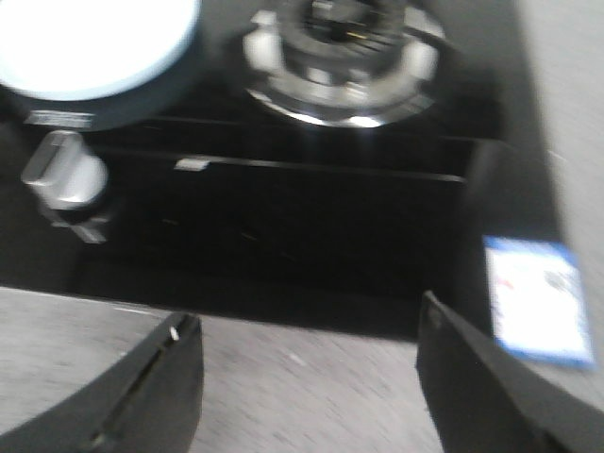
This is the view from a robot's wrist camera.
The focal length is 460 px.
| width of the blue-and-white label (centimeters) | 5 |
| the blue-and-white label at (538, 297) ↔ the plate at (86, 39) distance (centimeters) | 41 |
